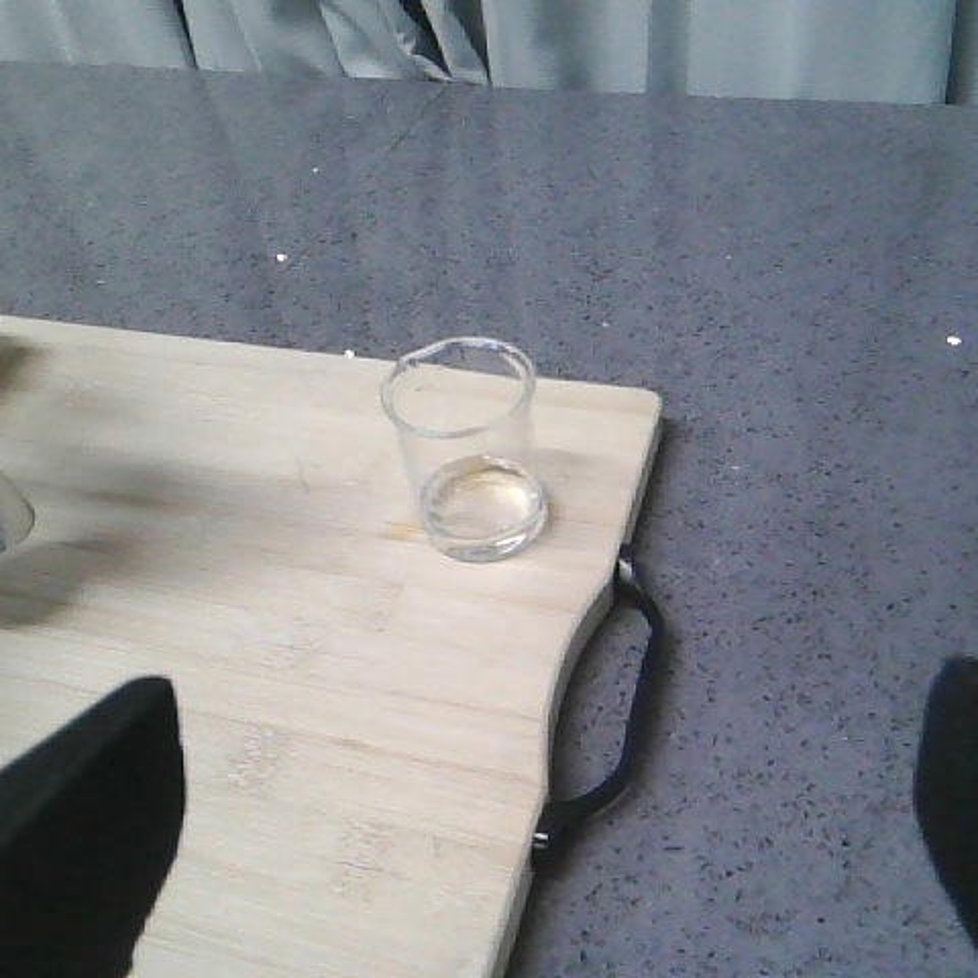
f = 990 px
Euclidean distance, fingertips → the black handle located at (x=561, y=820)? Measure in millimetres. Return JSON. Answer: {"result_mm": 165}
